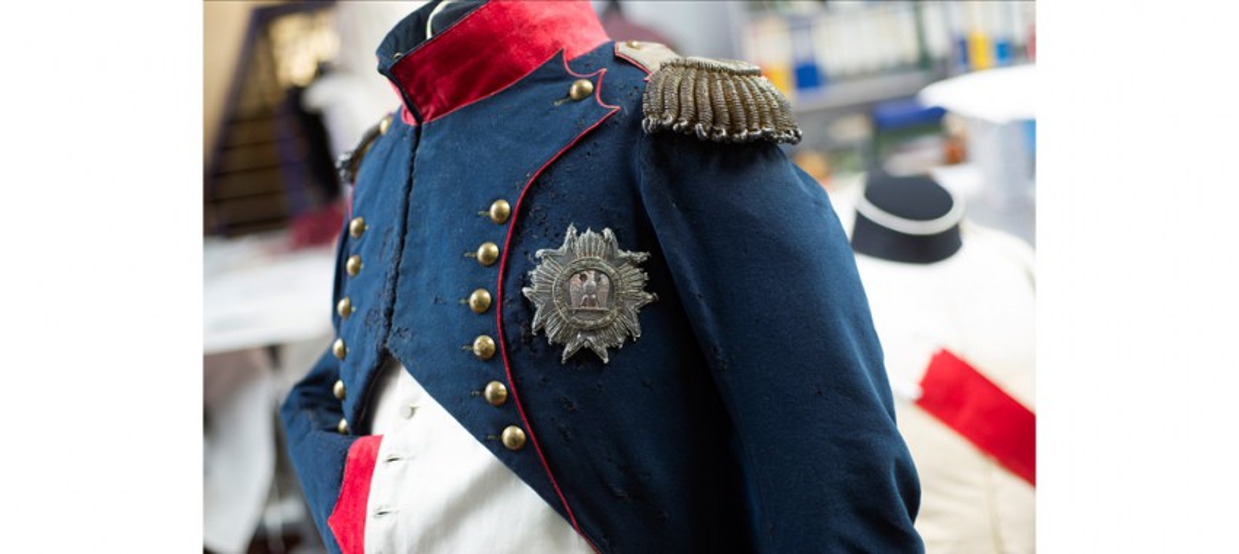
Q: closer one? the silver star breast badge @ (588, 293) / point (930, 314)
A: silver star breast badge @ (588, 293)
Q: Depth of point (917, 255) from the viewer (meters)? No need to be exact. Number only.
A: 1.35
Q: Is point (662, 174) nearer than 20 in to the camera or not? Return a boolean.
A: False
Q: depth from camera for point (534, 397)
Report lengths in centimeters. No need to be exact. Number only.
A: 100
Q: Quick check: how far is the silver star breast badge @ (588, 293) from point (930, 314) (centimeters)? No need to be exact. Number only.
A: 46
